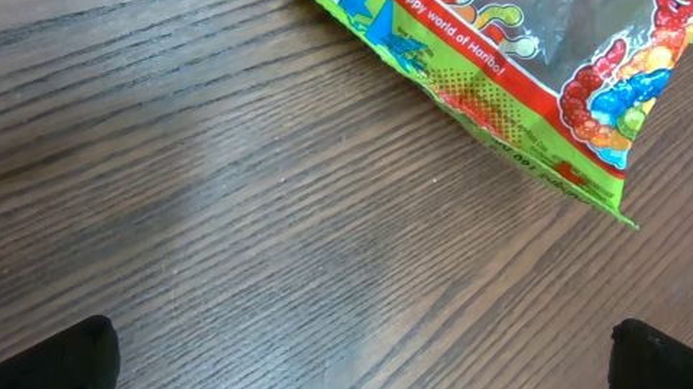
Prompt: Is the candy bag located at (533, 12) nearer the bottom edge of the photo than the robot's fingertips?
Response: no

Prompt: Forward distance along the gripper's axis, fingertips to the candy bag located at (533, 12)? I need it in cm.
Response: 8.7

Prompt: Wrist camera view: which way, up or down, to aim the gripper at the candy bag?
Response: up

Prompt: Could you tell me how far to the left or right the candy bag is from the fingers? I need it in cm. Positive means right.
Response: 5.7

